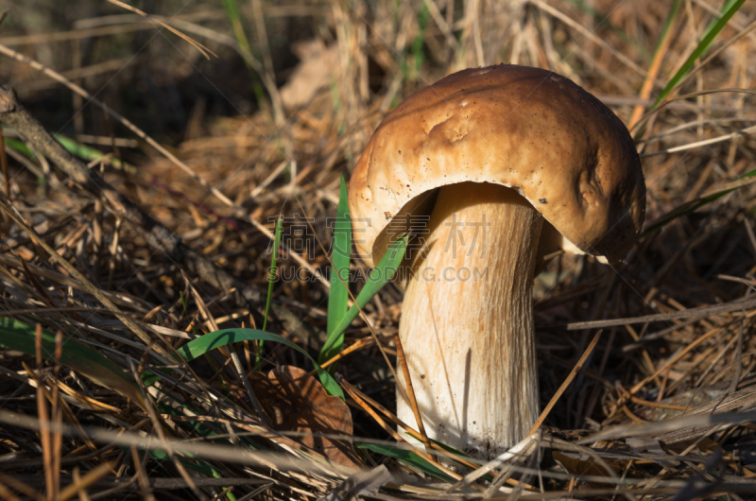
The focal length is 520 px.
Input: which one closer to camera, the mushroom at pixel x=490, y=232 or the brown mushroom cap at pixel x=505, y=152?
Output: The brown mushroom cap
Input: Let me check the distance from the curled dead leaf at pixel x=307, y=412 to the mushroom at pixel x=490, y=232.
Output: 8.5 centimetres
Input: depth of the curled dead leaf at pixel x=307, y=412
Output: 16.8 centimetres
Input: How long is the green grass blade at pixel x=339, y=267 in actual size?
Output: 7.1 centimetres
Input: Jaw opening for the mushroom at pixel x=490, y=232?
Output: 9.2 centimetres
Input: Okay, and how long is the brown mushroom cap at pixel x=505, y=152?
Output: 8.3 centimetres
